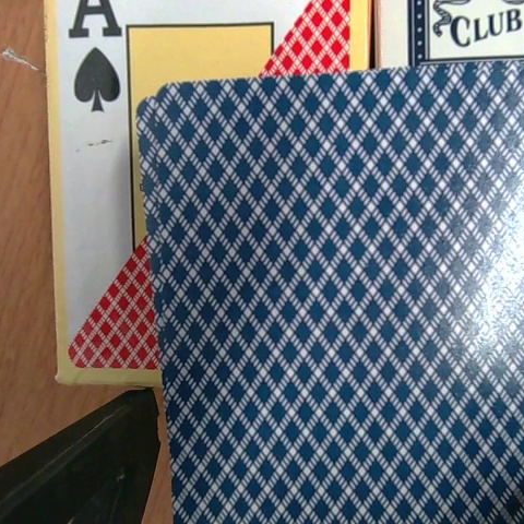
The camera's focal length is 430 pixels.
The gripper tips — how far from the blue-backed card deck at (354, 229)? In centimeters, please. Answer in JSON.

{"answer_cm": 5.0}

